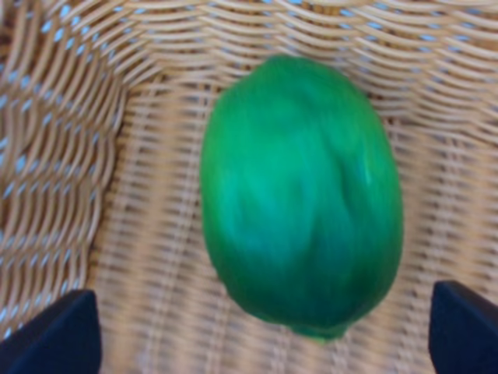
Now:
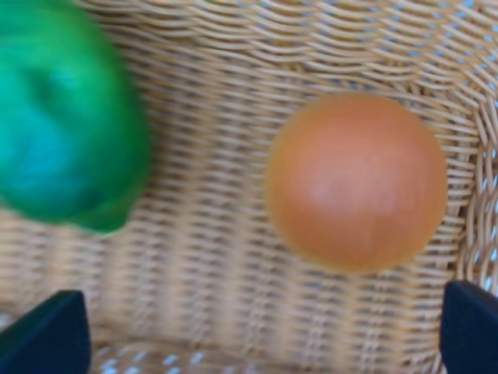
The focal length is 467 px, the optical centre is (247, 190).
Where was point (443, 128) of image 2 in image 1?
out of view
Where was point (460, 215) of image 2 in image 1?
out of view
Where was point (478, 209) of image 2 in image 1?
out of view
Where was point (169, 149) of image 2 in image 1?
hidden
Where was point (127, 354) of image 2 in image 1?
out of view
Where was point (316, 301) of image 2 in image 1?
out of view
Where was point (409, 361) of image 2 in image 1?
out of view
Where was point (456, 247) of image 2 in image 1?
out of view
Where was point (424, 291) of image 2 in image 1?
out of view
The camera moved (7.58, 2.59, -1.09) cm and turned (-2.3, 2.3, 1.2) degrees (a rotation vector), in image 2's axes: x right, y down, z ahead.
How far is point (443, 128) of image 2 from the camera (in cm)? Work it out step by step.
Same point in image 1: out of view, so can't triangulate
Depth by eye ~ 20.1 cm
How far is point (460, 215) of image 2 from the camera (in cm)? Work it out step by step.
Same point in image 1: out of view, so can't triangulate
Depth by eye ~ 20.7 cm
